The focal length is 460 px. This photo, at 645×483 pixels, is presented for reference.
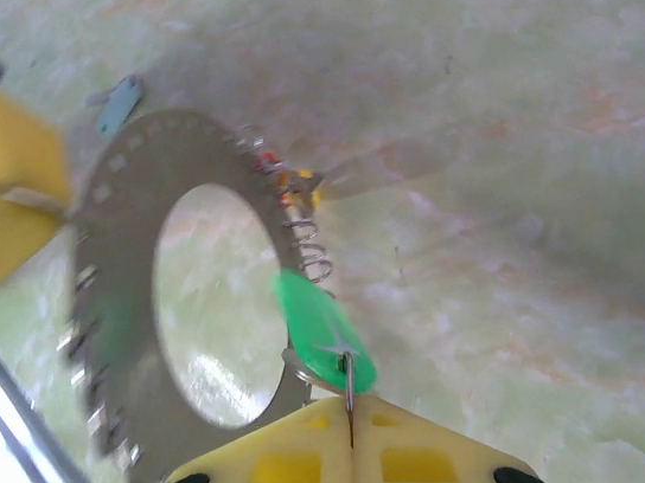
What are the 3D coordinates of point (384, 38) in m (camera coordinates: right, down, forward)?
(0.039, -0.127, 0.286)

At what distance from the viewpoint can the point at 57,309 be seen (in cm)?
32.7

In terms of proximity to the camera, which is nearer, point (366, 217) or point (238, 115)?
point (366, 217)

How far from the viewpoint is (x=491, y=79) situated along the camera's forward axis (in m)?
0.256

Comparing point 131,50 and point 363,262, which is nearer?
point 363,262

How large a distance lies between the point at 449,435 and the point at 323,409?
2.3 cm

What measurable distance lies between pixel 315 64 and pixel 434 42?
76mm

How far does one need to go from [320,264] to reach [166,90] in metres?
0.181

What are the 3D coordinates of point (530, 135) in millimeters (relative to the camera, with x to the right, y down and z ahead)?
(112, -57, 242)

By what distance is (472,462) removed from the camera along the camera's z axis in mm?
64

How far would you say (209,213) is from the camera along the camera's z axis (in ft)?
0.991

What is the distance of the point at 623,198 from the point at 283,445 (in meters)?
0.220

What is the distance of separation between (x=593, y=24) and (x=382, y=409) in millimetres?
257

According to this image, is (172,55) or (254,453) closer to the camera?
(254,453)

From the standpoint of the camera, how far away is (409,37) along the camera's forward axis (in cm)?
28.0

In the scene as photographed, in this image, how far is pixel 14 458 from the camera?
31.4cm

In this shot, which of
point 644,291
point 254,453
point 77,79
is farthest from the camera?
point 77,79

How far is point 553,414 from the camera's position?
0.692ft

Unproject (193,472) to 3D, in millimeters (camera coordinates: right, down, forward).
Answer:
(-18, 32, 65)

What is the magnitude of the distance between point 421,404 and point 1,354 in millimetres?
298

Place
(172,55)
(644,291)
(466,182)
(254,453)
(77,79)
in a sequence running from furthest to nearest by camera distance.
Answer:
(77,79), (172,55), (466,182), (644,291), (254,453)

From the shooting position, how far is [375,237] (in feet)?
0.853

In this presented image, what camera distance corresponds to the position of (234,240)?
291mm
